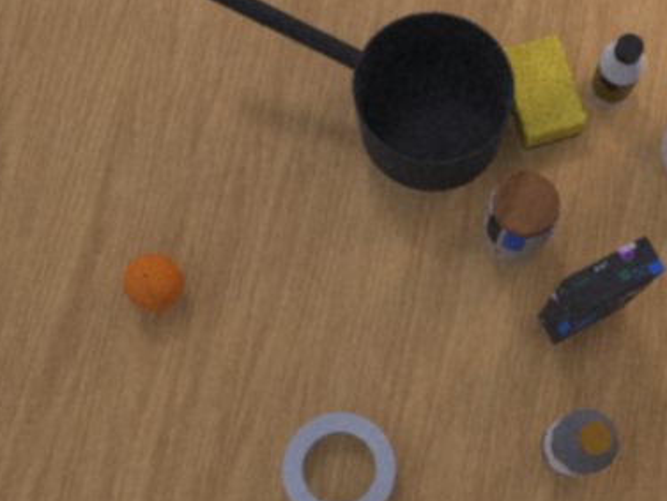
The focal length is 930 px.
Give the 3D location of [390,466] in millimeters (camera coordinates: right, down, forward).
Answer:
(58, 222, 949)

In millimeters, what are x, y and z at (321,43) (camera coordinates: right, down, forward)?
(-11, -213, 993)

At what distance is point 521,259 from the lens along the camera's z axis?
0.99 meters

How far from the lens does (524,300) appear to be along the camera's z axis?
3.304 ft

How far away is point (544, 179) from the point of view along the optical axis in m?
0.93

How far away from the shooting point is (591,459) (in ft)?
2.75

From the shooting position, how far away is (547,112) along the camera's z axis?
3.360 feet

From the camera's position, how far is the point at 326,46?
993 millimetres

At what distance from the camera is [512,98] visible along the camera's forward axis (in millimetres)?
968

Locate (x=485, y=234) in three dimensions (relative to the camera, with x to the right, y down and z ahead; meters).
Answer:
(0.164, -0.018, 0.999)

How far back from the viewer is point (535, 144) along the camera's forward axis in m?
1.04

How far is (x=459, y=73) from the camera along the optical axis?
107.8 centimetres
